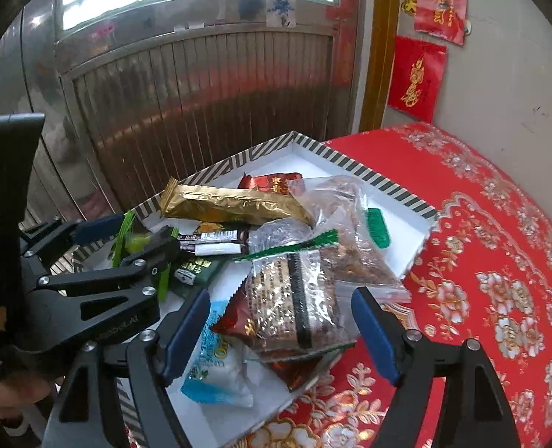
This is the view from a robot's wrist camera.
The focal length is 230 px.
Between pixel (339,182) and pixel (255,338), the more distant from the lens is pixel (339,182).
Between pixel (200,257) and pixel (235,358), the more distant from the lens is pixel (200,257).
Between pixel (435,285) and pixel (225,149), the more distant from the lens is pixel (225,149).
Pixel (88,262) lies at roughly 183 mm from the camera.
